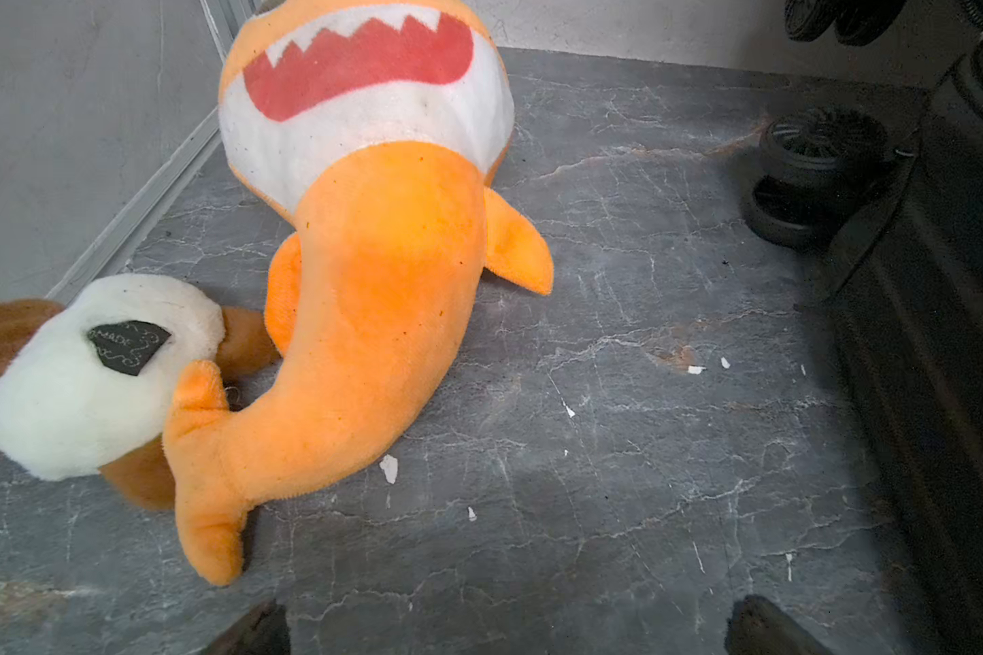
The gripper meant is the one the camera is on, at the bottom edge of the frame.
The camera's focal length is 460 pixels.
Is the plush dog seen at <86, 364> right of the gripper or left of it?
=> left
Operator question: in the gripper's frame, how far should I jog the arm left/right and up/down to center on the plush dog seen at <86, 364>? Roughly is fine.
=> The in-plane displacement from the gripper axis to the plush dog seen at <86, 364> amounts to 13 centimeters left and 3 centimeters up.
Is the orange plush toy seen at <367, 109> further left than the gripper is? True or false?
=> true
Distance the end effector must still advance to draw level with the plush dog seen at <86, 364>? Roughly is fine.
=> Around 7 centimeters forward.
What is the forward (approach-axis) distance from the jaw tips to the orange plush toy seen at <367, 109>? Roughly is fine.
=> Roughly 10 centimeters.
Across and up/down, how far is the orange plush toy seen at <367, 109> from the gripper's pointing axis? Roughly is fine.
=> It's 4 centimeters left and 9 centimeters up in the gripper's frame.
